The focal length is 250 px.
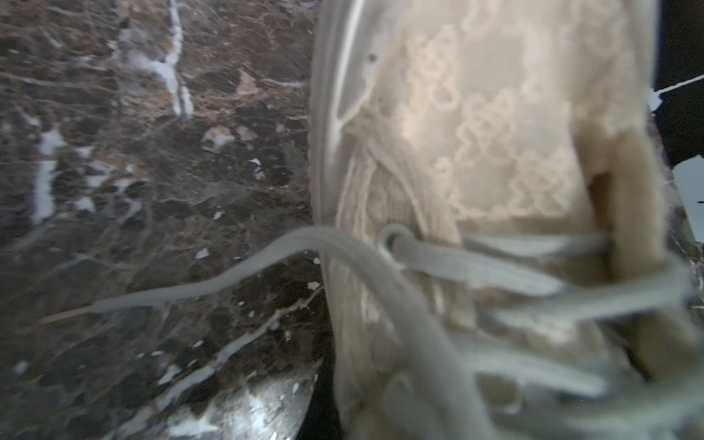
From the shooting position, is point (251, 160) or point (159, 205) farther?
point (251, 160)

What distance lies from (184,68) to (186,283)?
108mm

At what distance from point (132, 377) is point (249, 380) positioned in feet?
0.16

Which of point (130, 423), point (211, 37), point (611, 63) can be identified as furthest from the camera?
point (211, 37)

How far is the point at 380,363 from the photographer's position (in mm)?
51

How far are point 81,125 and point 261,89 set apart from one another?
87 mm

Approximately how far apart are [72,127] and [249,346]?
0.417 feet

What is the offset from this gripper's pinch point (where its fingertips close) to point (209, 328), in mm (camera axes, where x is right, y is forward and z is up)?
(-66, 25, -2)

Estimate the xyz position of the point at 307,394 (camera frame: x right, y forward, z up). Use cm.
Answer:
(-2.0, 13.2, -9.1)

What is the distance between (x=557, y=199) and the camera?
0.05 meters

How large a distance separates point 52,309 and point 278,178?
0.355 ft

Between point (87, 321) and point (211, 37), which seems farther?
point (211, 37)

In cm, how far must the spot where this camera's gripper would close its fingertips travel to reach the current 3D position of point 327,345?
5.0

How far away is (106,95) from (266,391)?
0.519 feet

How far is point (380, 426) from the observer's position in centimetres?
4.9

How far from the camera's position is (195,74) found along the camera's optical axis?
0.452 feet

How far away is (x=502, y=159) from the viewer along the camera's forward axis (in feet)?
0.18

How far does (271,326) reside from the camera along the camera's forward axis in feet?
0.43

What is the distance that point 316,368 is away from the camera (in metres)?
0.14

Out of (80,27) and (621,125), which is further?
(80,27)

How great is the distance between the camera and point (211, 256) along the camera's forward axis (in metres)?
0.13

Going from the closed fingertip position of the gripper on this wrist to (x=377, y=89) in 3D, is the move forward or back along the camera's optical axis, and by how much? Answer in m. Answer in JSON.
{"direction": "back", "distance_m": 0.042}

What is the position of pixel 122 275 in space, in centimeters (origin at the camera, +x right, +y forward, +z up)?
(-10.1, 11.1, -2.7)

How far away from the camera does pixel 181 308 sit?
11.8cm

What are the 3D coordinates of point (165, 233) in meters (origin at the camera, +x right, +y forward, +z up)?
(-0.087, 0.120, -0.009)

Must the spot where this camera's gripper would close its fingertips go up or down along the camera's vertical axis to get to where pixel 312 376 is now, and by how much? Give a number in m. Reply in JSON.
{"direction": "down", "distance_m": 0.032}

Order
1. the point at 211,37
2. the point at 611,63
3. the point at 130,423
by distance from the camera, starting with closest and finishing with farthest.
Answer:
the point at 611,63, the point at 130,423, the point at 211,37
